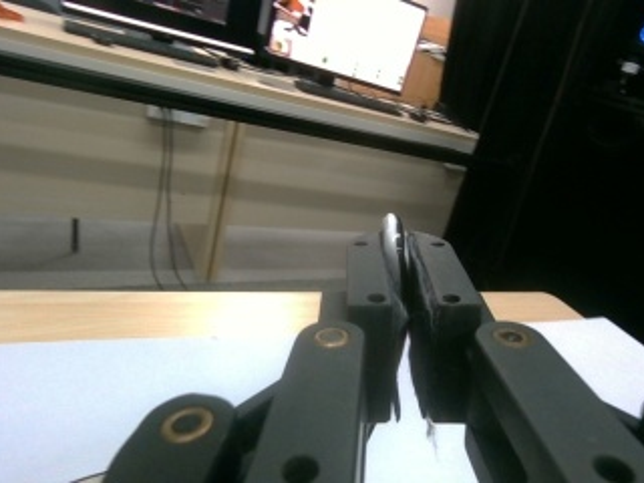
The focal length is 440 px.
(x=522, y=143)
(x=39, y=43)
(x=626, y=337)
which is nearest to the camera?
(x=626, y=337)

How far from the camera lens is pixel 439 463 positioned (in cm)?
32.6

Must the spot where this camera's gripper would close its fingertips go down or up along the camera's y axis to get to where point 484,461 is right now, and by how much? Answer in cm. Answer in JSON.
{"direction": "down", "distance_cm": 2.8}

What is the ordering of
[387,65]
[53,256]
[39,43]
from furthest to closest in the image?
1. [387,65]
2. [53,256]
3. [39,43]

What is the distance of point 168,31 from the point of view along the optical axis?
1505mm

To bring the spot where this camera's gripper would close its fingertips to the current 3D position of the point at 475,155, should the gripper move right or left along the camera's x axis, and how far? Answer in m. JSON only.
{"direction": "right", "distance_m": 0.471}

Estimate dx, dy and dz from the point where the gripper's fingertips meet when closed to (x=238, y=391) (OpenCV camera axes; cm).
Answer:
(-8.2, 10.9, 23.1)

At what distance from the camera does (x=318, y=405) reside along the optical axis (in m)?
0.056

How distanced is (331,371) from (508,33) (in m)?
1.499

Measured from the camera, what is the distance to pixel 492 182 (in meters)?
1.406

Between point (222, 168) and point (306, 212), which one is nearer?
point (222, 168)

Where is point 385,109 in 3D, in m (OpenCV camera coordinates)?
(0.249, -0.514, 1.688)

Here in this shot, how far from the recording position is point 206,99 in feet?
3.152

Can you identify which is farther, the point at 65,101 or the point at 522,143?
the point at 522,143

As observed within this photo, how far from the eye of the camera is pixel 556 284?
1.405 meters

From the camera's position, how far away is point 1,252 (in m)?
1.442

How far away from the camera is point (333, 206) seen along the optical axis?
1661 millimetres

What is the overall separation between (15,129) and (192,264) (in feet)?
2.224

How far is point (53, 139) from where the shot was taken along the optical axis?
118.8 cm

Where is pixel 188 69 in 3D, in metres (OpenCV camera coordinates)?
(-0.377, -0.488, 1.267)

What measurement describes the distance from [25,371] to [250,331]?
185 millimetres

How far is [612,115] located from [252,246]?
4.466 ft

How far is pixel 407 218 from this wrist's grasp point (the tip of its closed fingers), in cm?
176.3

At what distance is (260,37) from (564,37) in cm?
101.0

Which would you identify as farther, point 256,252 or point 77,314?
point 256,252

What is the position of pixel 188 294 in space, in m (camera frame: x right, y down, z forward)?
(-0.141, 0.057, 0.475)

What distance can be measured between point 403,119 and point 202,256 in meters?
0.872
